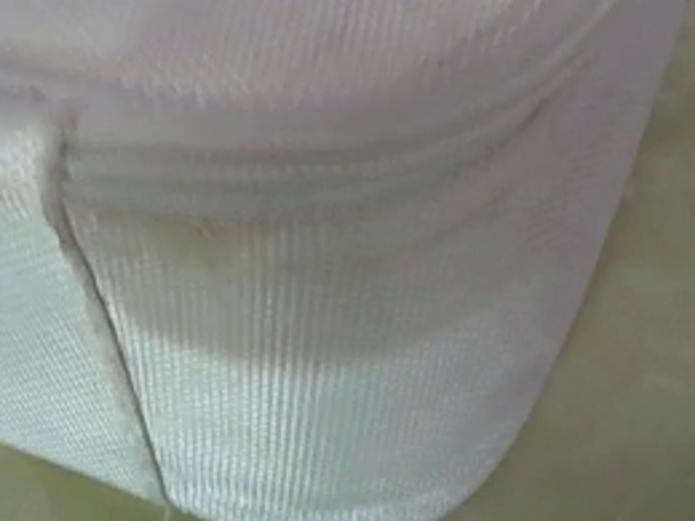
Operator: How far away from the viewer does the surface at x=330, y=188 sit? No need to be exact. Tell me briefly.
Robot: 116 millimetres from the camera.
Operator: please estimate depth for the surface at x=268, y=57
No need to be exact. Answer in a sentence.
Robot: The depth is 119 millimetres.
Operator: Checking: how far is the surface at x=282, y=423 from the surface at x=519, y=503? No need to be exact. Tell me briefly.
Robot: ~52 millimetres
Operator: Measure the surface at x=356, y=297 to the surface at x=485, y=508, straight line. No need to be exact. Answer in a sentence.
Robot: I'd say 67 millimetres.
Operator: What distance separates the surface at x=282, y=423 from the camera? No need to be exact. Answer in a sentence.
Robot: It's 152 millimetres away.
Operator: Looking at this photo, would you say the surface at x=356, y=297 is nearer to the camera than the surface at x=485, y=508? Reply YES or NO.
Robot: YES
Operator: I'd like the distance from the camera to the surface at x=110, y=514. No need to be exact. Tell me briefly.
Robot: Looks like 184 millimetres.
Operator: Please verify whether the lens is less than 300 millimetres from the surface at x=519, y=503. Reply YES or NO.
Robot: YES
